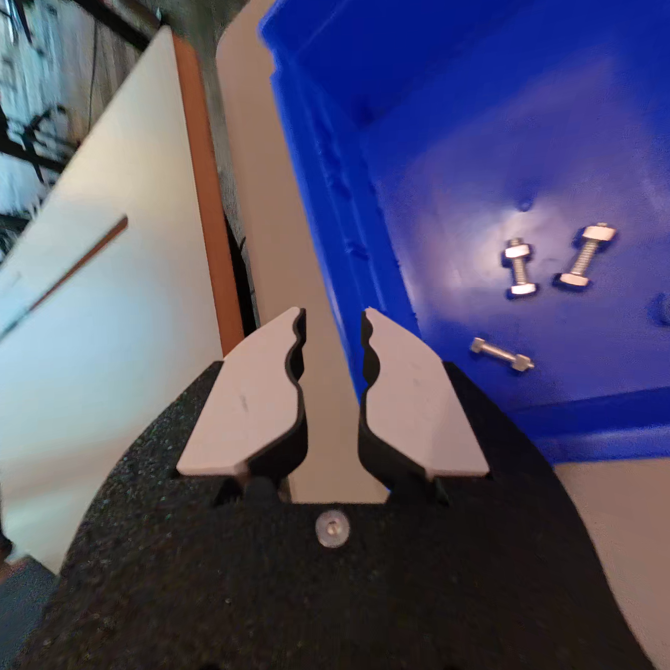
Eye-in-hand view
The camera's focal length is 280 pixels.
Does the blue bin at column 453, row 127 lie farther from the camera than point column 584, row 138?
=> Yes.
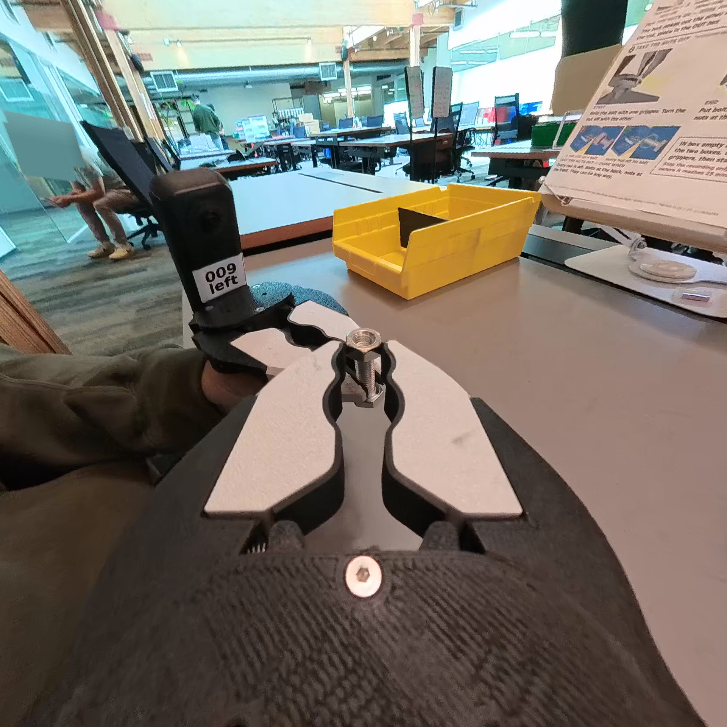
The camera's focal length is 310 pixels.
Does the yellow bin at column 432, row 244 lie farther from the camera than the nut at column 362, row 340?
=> Yes.
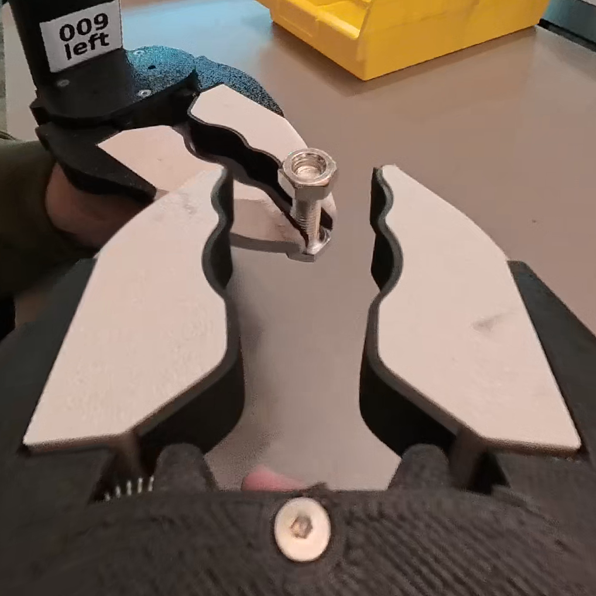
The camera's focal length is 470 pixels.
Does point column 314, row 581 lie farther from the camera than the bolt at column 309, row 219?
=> No.
